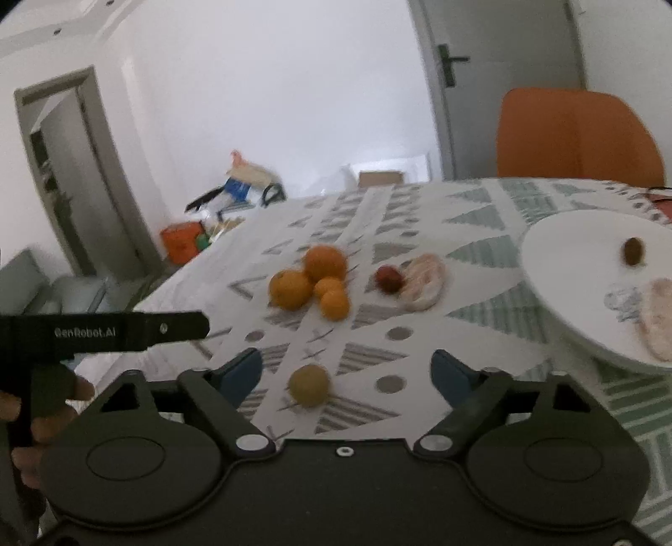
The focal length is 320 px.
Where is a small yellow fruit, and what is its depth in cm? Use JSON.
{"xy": [309, 384], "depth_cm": 18.2}
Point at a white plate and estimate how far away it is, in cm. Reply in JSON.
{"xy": [580, 261], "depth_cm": 21.8}
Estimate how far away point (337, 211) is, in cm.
47.2
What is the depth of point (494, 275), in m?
0.251
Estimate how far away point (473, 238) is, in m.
0.307
